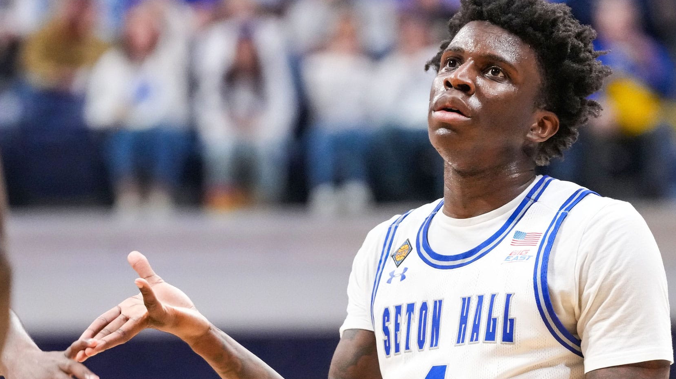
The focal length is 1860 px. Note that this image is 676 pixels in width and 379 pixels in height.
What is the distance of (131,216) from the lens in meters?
15.8

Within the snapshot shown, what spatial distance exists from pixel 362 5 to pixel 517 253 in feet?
38.5

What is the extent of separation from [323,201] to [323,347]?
173 centimetres

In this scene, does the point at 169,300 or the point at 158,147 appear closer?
the point at 169,300

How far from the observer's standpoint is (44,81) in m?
16.7

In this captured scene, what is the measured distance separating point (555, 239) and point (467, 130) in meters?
0.56

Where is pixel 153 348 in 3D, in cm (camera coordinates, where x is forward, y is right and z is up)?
(1430, -142, -122)

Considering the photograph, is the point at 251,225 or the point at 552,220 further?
the point at 251,225

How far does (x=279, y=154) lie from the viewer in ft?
52.4

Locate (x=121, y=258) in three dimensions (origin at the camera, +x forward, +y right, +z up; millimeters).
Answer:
(15764, -1832, -584)

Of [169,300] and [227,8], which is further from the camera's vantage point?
[227,8]

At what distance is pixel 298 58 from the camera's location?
16510 mm

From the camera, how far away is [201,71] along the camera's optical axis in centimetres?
1623

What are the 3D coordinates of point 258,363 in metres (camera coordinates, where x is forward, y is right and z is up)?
(6.47, -0.28, -0.61)

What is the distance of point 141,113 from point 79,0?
5.58 feet

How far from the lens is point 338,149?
51.4ft

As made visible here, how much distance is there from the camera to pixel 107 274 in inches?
622

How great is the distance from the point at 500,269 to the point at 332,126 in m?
10.1

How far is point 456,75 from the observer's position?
621 centimetres

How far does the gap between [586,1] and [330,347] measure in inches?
193

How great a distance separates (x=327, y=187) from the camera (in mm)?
15812
